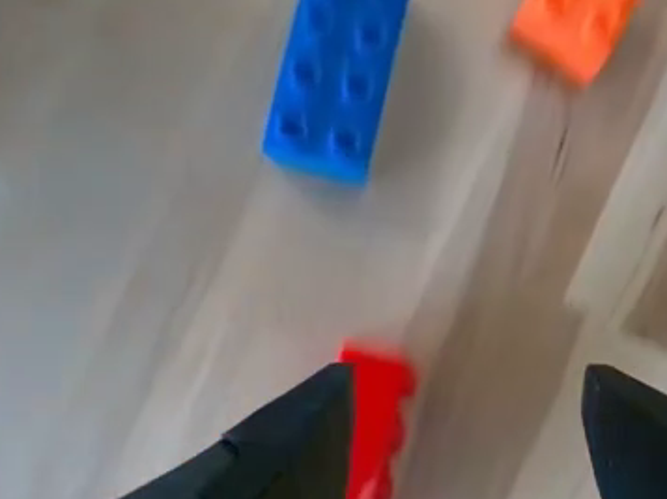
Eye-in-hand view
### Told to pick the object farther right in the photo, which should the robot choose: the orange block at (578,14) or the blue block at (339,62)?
the orange block

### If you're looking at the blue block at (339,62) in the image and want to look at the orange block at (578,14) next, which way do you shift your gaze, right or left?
right

